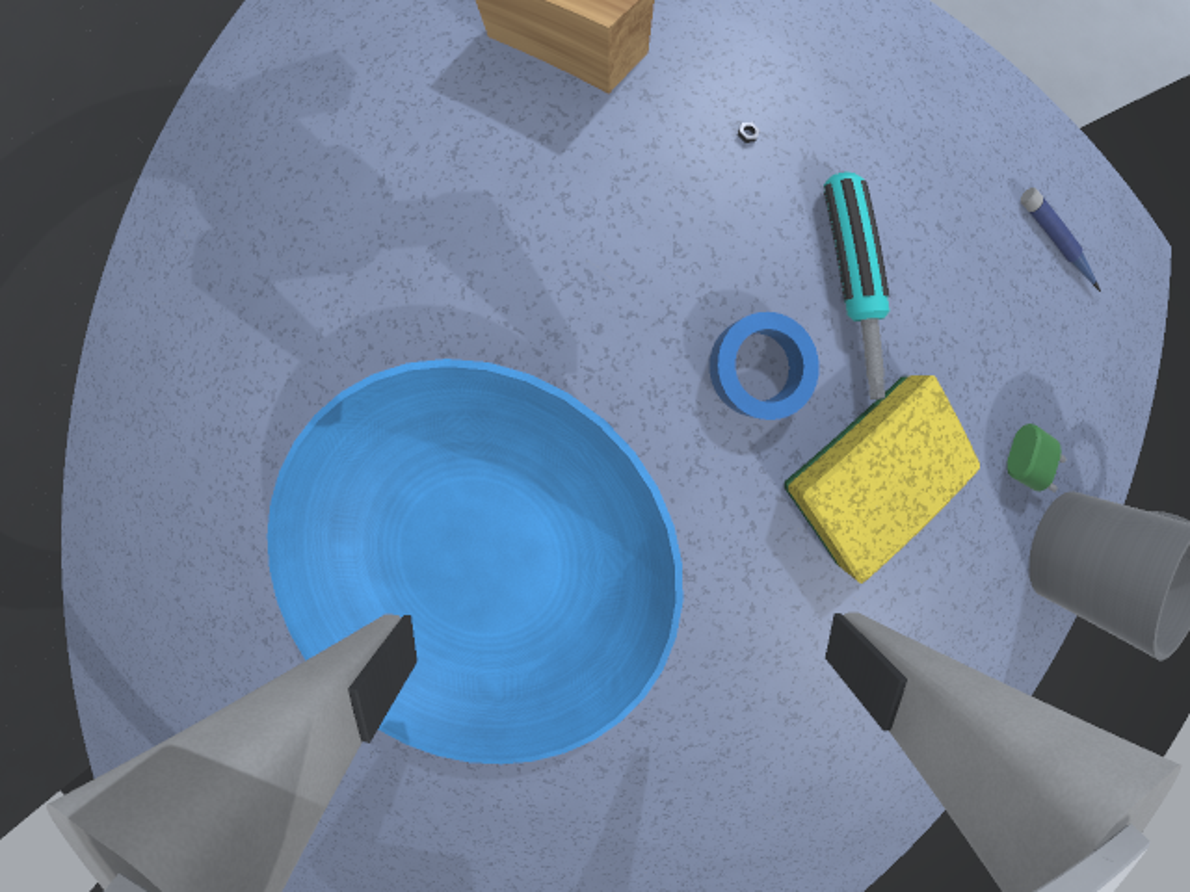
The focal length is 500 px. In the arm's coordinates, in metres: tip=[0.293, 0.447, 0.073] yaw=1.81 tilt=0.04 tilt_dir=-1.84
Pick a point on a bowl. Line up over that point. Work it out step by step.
Bowl: at (480, 556)
Going straight down, the gripper lands at: (618, 533)
Gap right in the image ≈ -0.066 m
Gap up in the image ≈ -0.018 m
Image right, in the arm's axes = (cos(yaw), sin(yaw)) = (cos(1.81), sin(1.81)) = (-0.237, 0.972)
Image up, in the arm's axes = (-sin(yaw), cos(yaw)) = (-0.972, -0.237)
Move = gap right * image right + gap up * image up = -0.066 * (-0.237, 0.972) + (-0.018) * (-0.972, -0.237) = (0.033, -0.060) m
Target = tip + move = (0.293, 0.447) + (0.033, -0.060) = (0.326, 0.387) m
Length of the move = sqrt(0.033^2 + (-0.060)^2) = 0.068 m
Lined up before the move (within 0.02 m)? 0.068 >= 0.02, so no
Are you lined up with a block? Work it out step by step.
Block: at (575, 34)
Going straight down, the gripper lands at: (618, 533)
Gap right in the image ≈ -0.022 m
Gap up in the image ≈ 0.227 m
Image right, in the arm's axes = (cos(yaw), sin(yaw)) = (cos(1.81), sin(1.81)) = (-0.237, 0.972)
Image up, in the arm's axes = (-sin(yaw), cos(yaw)) = (-0.972, -0.237)
Move = gap right * image right + gap up * image up = -0.022 * (-0.237, 0.972) + 0.227 * (-0.972, -0.237) = (-0.215, -0.075) m
Target = tip + move = (0.293, 0.447) + (-0.215, -0.075) = (0.078, 0.372) m
Length of the move = sqrt((-0.215)^2 + (-0.075)^2) = 0.228 m
Lined up (within 0.02 m)? 0.228 >= 0.02, so no
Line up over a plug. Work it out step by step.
Plug: at (1034, 458)
Going straight down, the gripper lands at: (618, 533)
Gap right in the image ≈ 0.233 m
Gap up in the image ≈ 0.036 m
Image right, in the arm's axes = (cos(yaw), sin(yaw)) = (cos(1.81), sin(1.81)) = (-0.237, 0.972)
Image up, in the arm's axes = (-sin(yaw), cos(yaw)) = (-0.972, -0.237)
Move = gap right * image right + gap up * image up = 0.233 * (-0.237, 0.972) + 0.036 * (-0.972, -0.237) = (-0.090, 0.218) m
Target = tip + move = (0.293, 0.447) + (-0.090, 0.218) = (0.203, 0.665) m
Length of the move = sqrt((-0.090)^2 + 0.218^2) = 0.236 m
Lined up before the move (within 0.02 m)? 0.236 >= 0.02, so no
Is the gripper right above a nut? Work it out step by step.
Nut: at (752, 129)
Going straight down, the gripper lands at: (618, 533)
Gap right in the image ≈ 0.066 m
Gap up in the image ≈ 0.198 m
Image right, in the arm's axes = (cos(yaw), sin(yaw)) = (cos(1.81), sin(1.81)) = (-0.237, 0.972)
Image up, in the arm's axes = (-sin(yaw), cos(yaw)) = (-0.972, -0.237)
Move = gap right * image right + gap up * image up = 0.066 * (-0.237, 0.972) + 0.198 * (-0.972, -0.237) = (-0.208, 0.017) m
Target = tip + move = (0.293, 0.447) + (-0.208, 0.017) = (0.085, 0.464) m
Length of the move = sqrt((-0.208)^2 + 0.017^2) = 0.209 m
Lined up (within 0.02 m)? 0.209 >= 0.02, so no
